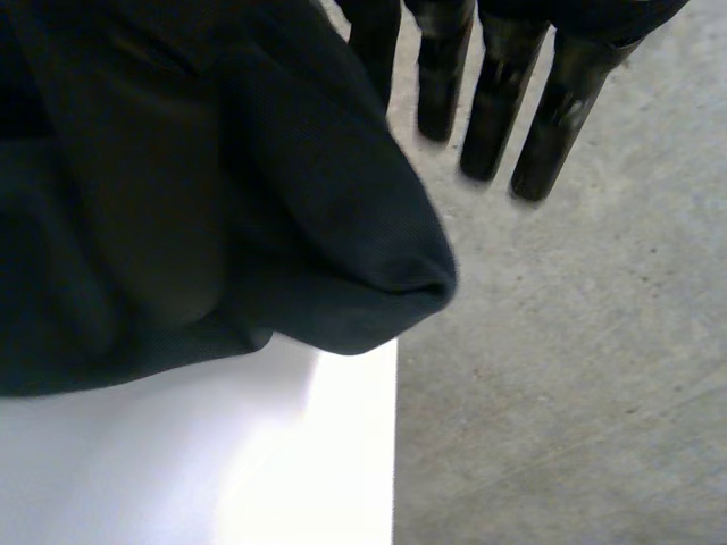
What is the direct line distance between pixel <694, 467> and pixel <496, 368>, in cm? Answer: Approx. 38.9cm
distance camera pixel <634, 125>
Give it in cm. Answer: Approx. 46.7cm
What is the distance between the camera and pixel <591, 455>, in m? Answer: Approx. 0.724m
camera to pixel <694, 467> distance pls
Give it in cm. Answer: Approx. 71.5cm
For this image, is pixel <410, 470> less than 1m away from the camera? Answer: Yes
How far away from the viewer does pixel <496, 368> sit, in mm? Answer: Approx. 650mm
